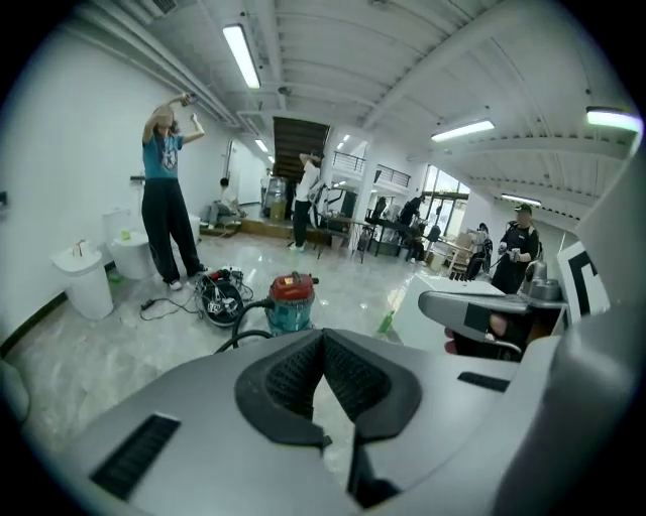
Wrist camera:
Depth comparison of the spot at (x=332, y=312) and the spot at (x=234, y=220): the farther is the spot at (x=234, y=220).
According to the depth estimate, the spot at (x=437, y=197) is 436 centimeters from the camera.
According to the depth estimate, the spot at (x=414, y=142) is 285 centimeters from the camera.
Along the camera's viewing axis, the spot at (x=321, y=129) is 303 centimeters out.
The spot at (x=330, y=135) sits 316 centimeters from the camera.
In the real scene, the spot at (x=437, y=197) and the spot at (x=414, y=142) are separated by 244 centimeters, point to point.
